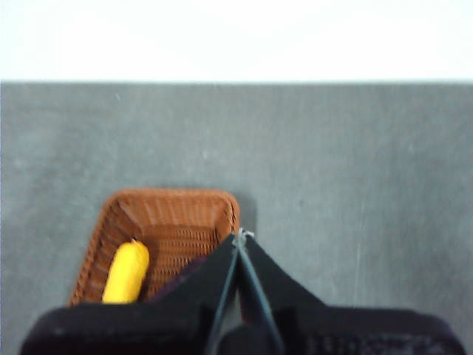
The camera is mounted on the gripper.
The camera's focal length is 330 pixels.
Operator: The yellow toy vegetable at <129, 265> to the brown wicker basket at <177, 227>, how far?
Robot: 9.6 cm.
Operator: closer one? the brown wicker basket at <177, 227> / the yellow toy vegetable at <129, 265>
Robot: The yellow toy vegetable.
